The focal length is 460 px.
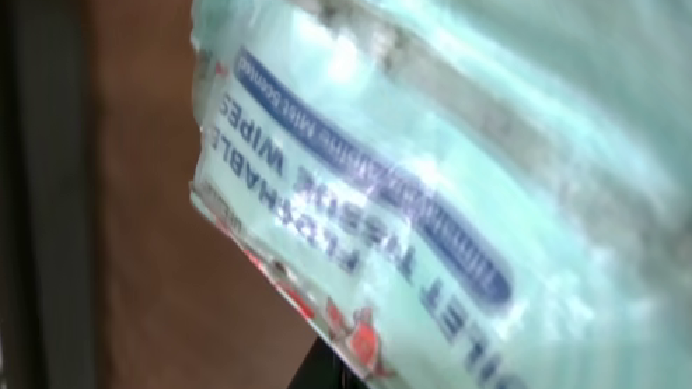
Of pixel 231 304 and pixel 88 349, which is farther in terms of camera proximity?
pixel 88 349

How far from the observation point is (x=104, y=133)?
0.20 meters

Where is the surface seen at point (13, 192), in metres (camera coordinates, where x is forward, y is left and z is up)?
(0.211, 0.156, 0.001)

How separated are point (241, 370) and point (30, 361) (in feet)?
0.57

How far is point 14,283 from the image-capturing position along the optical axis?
223 millimetres

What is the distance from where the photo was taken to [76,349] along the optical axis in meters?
0.26

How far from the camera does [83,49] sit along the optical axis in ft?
0.69

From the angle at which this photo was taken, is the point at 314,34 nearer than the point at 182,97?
Yes

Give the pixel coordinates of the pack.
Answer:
(462,189)

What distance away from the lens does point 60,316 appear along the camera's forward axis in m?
0.25

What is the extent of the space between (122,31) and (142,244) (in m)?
0.08

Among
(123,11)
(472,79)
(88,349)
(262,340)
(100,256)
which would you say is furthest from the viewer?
(88,349)

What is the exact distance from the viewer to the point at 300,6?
9.3cm

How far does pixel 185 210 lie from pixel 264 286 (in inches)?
1.85

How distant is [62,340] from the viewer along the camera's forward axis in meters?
0.25

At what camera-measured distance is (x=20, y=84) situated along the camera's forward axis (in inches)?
7.93

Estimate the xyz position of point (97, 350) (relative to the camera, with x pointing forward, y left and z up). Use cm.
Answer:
(26.2, 14.4, -9.0)

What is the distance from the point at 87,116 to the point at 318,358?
195 mm
